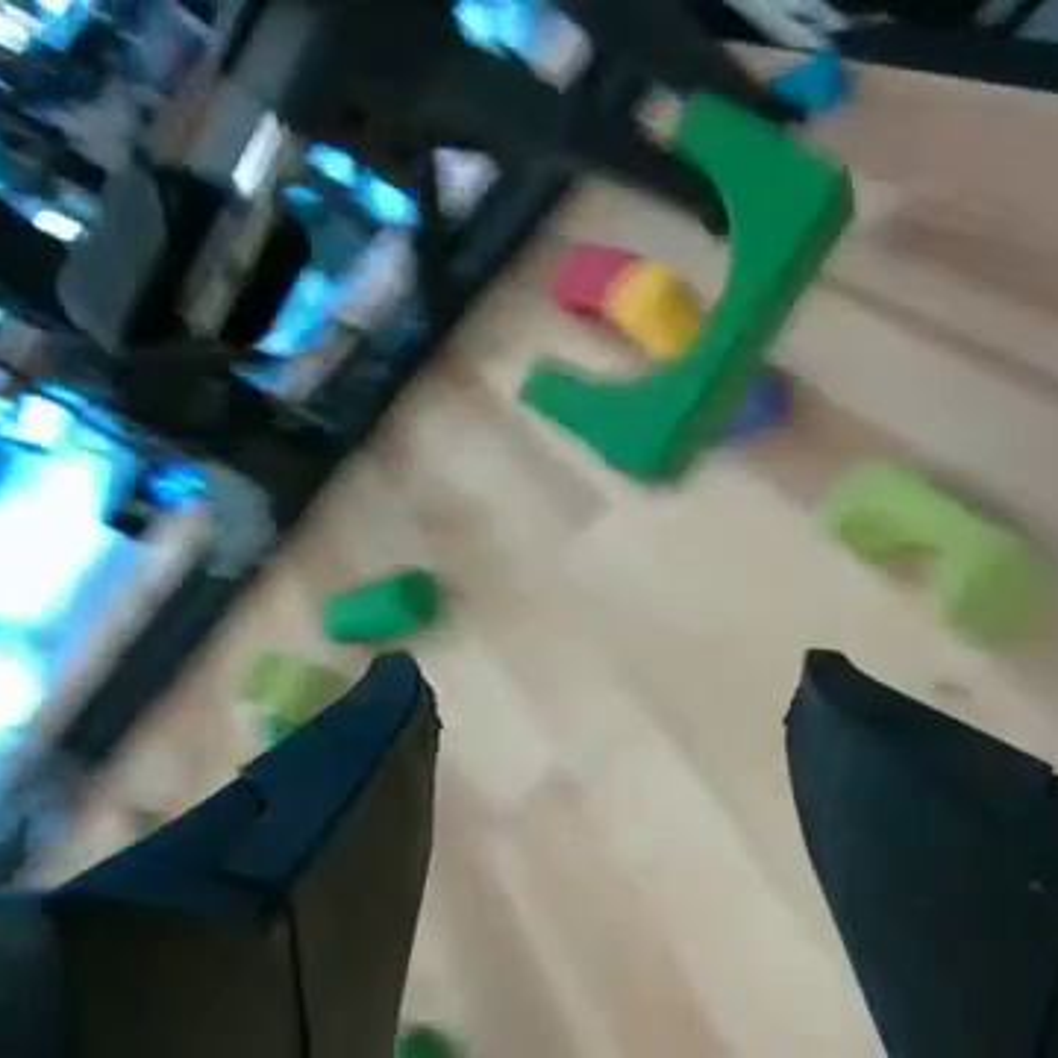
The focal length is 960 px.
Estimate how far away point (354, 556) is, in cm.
55.4
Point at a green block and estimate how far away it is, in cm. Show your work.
Location: (894, 515)
Opposite edges: (847, 474), (1037, 618)
Span in the image = sqrt((1037 - 847)**2 + (618 - 474)**2) = 238 px
Physical span ~ 6.9 cm
Distance from the camera = focal length * physical span / span in the image = 960 * 6.9 / 238 = 27.8 cm
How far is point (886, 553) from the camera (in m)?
0.316
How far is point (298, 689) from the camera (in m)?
0.479
